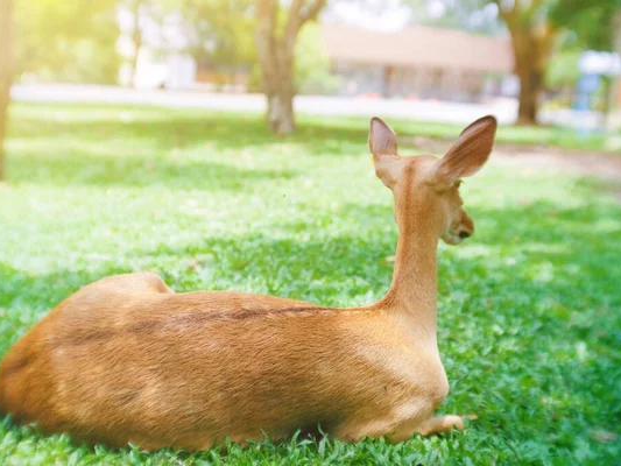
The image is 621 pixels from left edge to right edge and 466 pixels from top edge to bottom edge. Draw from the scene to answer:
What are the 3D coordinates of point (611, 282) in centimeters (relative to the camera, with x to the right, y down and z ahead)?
(268, 44, 692)

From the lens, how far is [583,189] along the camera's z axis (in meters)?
12.9

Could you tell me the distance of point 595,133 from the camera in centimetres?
2466

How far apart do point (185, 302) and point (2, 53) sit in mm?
6810

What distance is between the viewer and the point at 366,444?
10.3 feet

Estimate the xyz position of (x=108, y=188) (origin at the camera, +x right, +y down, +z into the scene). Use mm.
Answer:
(-2091, -465, 8162)

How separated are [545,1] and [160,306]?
79.6ft

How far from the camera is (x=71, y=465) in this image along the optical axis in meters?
2.85

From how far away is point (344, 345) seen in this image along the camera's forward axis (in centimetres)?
312

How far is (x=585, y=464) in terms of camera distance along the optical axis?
12.0 ft

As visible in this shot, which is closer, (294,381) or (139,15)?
(294,381)

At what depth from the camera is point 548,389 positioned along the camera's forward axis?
4.40 metres

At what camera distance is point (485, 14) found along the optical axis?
119ft

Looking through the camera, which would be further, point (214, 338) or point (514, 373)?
point (514, 373)

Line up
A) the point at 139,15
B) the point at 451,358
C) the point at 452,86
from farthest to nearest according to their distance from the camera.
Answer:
the point at 452,86 → the point at 139,15 → the point at 451,358

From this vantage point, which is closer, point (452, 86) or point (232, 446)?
point (232, 446)

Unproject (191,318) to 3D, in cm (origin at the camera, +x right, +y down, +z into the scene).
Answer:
(-46, 33, 301)

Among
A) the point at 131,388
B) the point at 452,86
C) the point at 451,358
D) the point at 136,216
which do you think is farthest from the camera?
the point at 452,86

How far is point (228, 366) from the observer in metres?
2.93

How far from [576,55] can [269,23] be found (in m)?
36.9

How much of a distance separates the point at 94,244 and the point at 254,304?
2860 millimetres

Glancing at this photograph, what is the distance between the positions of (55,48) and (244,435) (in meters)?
27.7

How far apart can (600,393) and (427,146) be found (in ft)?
33.1
